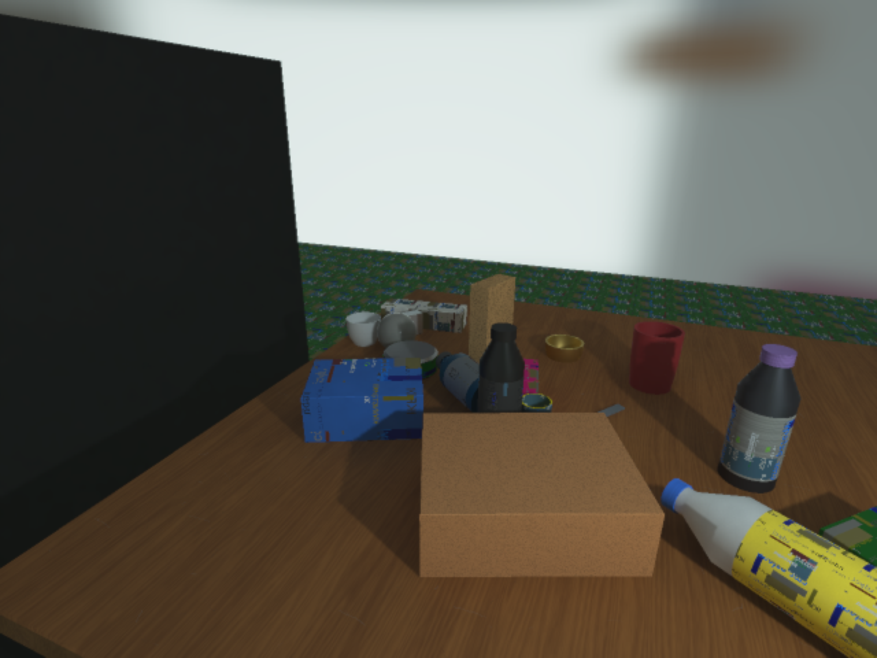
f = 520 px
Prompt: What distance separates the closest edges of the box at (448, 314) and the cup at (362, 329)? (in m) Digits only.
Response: 0.059

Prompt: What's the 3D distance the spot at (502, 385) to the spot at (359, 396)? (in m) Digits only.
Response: 0.168

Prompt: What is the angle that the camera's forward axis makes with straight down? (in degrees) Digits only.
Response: 68

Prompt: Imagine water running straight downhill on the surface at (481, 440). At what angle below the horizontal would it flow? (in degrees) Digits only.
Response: 0

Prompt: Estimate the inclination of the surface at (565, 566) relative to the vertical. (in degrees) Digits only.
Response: 0

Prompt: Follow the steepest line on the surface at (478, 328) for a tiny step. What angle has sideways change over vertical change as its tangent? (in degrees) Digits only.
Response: 0

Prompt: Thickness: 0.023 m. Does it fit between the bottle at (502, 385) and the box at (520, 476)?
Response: Yes

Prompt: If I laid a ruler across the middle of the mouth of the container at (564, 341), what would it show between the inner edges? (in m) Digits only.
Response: 0.056

